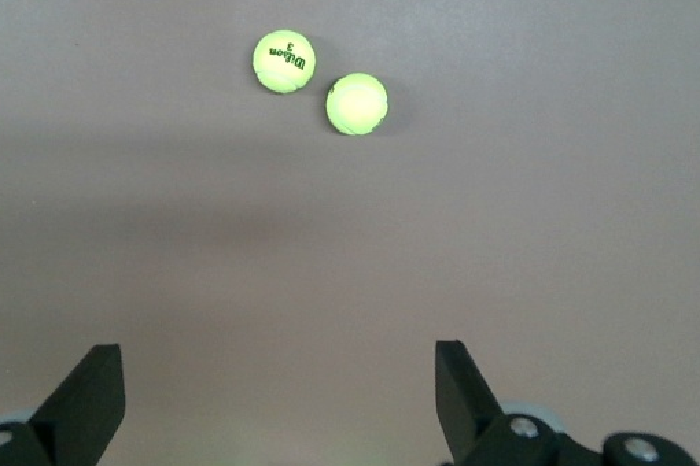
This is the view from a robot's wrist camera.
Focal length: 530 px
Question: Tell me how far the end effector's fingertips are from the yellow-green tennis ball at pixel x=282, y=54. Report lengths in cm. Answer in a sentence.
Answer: The separation between the fingertips and the yellow-green tennis ball at pixel x=282, y=54 measures 43.0cm.

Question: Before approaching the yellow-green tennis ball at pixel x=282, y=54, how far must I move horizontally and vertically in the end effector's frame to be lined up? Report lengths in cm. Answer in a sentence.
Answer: To line the gripper up with the yellow-green tennis ball at pixel x=282, y=54 in its own frame, it should move 2.0cm to the left and 12.3cm up.

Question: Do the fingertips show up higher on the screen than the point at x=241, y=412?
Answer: Yes.

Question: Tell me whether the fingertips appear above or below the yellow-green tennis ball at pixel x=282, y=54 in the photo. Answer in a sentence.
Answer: The fingertips appear below the yellow-green tennis ball at pixel x=282, y=54 in the photo.

